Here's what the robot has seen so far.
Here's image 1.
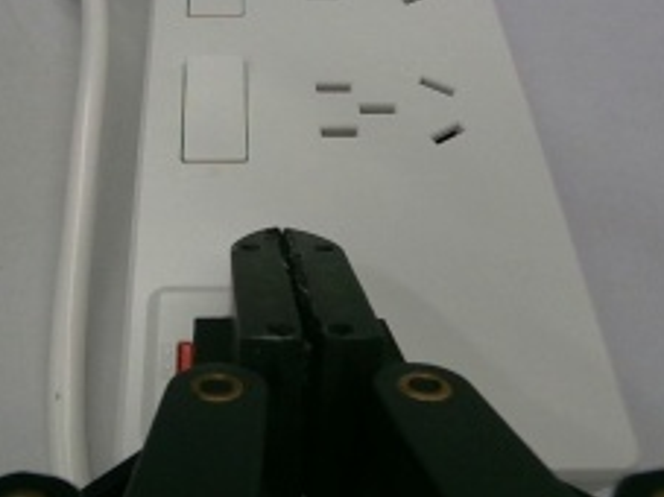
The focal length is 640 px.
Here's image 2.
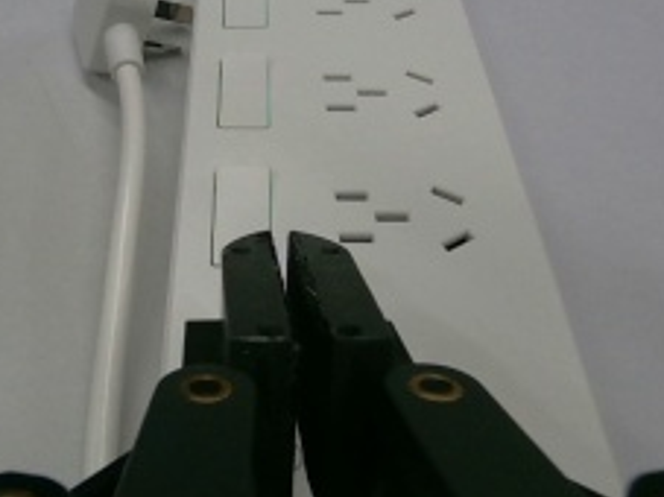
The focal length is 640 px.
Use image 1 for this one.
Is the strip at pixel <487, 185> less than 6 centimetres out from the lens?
Nope.
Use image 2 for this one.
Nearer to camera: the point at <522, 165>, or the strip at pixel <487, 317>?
strip at pixel <487, 317>
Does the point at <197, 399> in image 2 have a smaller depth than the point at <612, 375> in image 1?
Yep.
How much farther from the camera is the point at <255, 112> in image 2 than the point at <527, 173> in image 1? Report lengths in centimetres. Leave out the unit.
3.2
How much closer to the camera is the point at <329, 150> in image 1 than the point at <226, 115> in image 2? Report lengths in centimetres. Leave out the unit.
3.4
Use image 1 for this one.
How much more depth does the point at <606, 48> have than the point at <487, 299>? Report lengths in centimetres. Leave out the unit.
7.7
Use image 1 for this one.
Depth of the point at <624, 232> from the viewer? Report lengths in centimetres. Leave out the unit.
16.5
